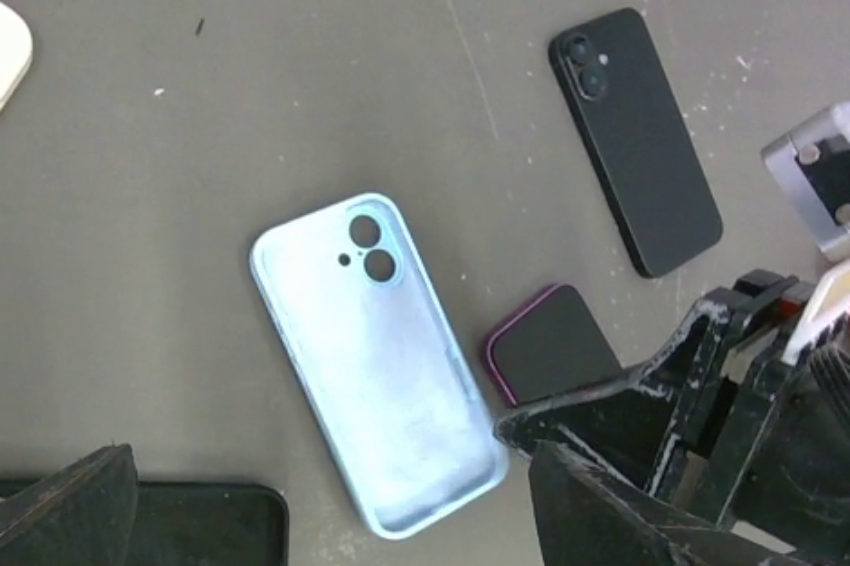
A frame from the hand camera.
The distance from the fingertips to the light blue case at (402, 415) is 19cm.
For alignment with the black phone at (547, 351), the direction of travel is right.
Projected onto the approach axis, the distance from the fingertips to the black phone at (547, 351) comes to 17cm.
